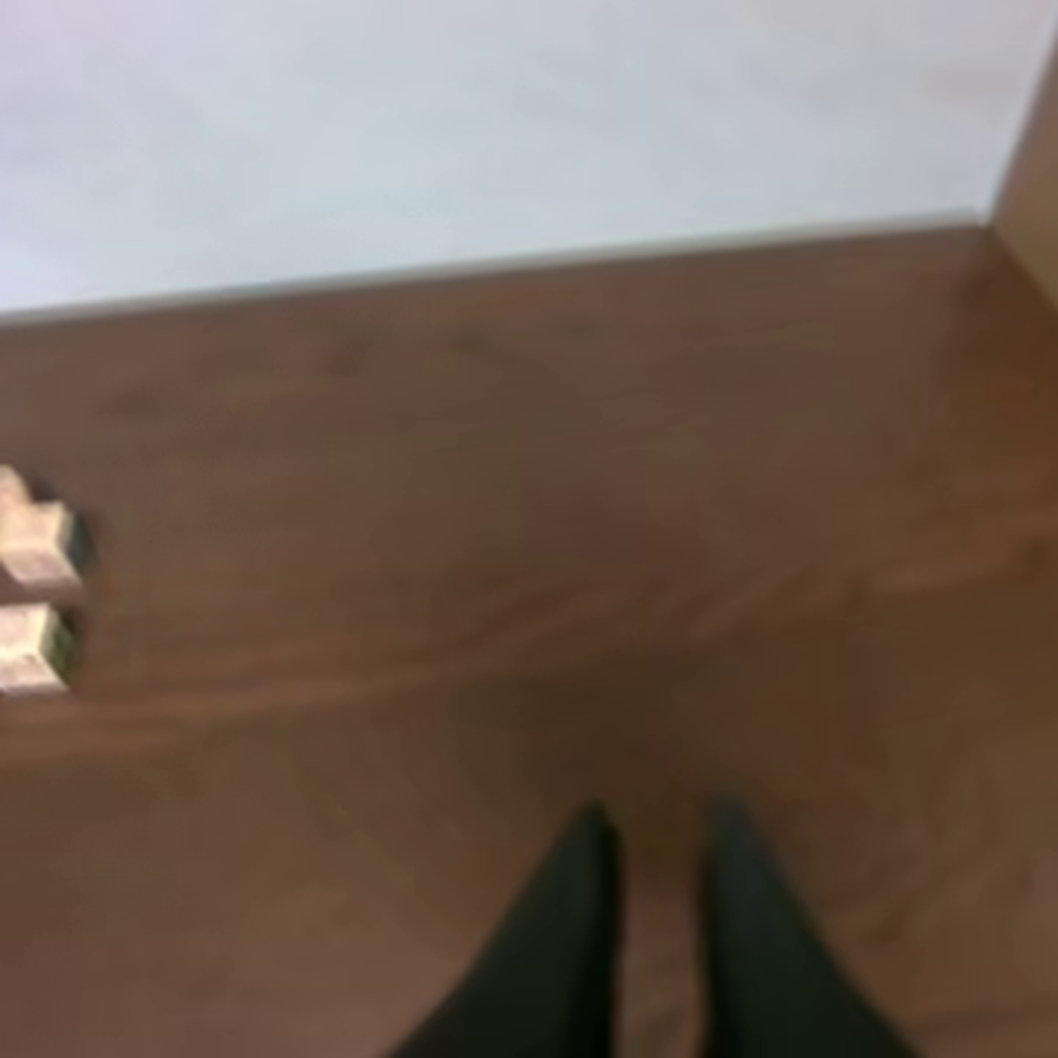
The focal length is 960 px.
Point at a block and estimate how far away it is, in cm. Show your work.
Location: (22, 636)
Endpoints: (23, 606), (23, 692)
Apparent size = 692 - 606 = 86 px
Real size ≈ 4.2 cm
Depth = focal length · real size / apparent size = 960 · 4.2 / 86 = 46.9 cm
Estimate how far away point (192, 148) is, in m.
0.584
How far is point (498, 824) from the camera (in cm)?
44.8
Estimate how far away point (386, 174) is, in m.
0.635
